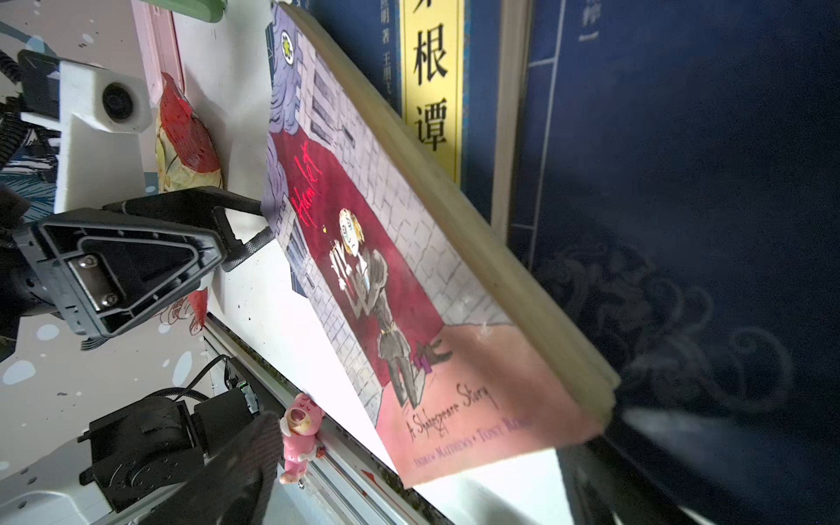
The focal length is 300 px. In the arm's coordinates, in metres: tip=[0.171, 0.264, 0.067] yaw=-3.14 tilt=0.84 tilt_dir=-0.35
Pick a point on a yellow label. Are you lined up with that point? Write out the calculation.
Yellow label: pixel (430, 19)
Where the gripper would land if lowered straight down: (448, 401)
Error right in the picture ≈ -0.022 m
Error up in the picture ≈ 0.124 m
Picture right, in the arm's axes = (cos(yaw), sin(yaw)) = (cos(-3.14), sin(-3.14)) = (-1.000, -0.002)
Picture up, in the arm's axes = (-sin(yaw), cos(yaw)) = (0.002, -1.000)
Move = error right × picture right + error up × picture up = -0.022 × (-1.000, -0.002) + 0.124 × (0.002, -1.000) = (0.022, -0.124) m
New position = tip + move = (0.171, 0.264) + (0.022, -0.124) = (0.193, 0.140) m
Length of the move = √(0.022² + (-0.124)²) = 0.126 m
Lined up (within 0.02 m)? 0.126 ≥ 0.02, so no
